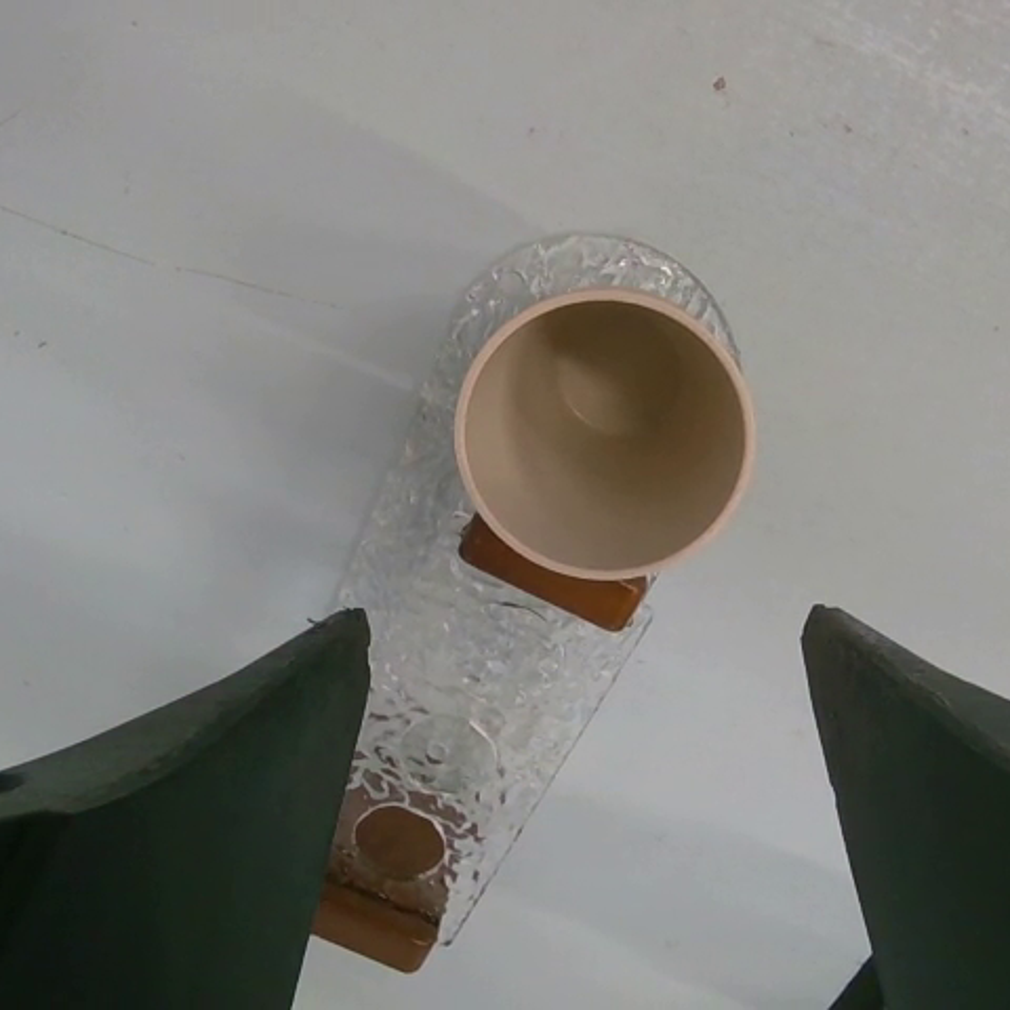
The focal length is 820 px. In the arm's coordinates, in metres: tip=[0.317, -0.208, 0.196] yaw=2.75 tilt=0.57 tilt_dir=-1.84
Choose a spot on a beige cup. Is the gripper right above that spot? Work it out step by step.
Beige cup: pixel (607, 432)
Spot straight below the gripper: (628, 414)
Gap right in the picture ≈ -0.009 m
Gap up in the picture ≈ -0.007 m
Picture right, in the arm's axes = (cos(yaw), sin(yaw)) = (cos(2.75), sin(2.75)) = (-0.924, 0.382)
Picture up, in the arm's axes = (-sin(yaw), cos(yaw)) = (-0.382, -0.924)
Move = gap right × picture right + gap up × picture up = -0.009 × (-0.924, 0.382) + (-0.007) × (-0.382, -0.924) = (0.011, 0.003) m
Goal = tip + move = (0.317, -0.208) + (0.011, 0.003) = (0.328, -0.205) m
Distance to move = √(0.011² + 0.003²) = 0.011 m
Lined up (within 0.02 m)? 0.011 < 0.02, so yes
